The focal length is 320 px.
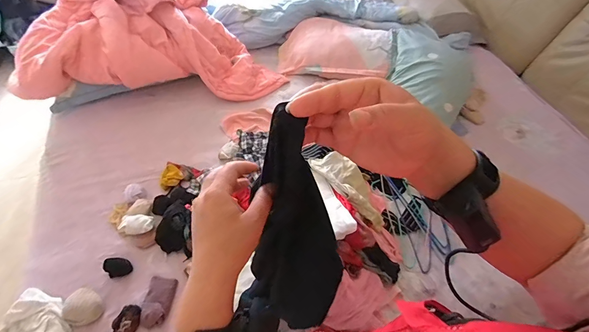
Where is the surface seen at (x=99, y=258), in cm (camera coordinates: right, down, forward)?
(-57.1, 27.0, 93.8)

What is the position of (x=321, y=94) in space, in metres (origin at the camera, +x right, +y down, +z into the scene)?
(0.022, -0.057, 0.254)

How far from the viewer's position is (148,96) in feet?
4.46

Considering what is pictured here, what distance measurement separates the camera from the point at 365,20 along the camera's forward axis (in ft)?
5.28

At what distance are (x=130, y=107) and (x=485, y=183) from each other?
1373 millimetres

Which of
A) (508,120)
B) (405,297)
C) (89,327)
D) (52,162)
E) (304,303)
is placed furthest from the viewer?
(508,120)

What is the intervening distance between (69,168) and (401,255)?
121.2 cm

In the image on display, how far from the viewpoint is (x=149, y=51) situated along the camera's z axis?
4.011 ft

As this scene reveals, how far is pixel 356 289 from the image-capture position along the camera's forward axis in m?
0.86

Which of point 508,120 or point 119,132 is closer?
point 119,132

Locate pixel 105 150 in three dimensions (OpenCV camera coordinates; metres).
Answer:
(-0.733, -0.062, 1.239)

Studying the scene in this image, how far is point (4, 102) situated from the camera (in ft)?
5.95

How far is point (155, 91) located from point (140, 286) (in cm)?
81.8

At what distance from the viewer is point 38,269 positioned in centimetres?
98.8

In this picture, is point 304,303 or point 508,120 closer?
point 304,303

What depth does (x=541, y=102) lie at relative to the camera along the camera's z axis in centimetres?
145.9

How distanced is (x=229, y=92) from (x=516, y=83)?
1373mm

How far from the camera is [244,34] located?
1519 millimetres

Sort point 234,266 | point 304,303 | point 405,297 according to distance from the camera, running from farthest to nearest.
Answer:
1. point 405,297
2. point 304,303
3. point 234,266

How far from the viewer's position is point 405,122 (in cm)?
24.5

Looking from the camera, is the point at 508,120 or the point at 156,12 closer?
the point at 156,12

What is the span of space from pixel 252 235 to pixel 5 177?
192.2cm

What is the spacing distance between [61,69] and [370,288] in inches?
52.32
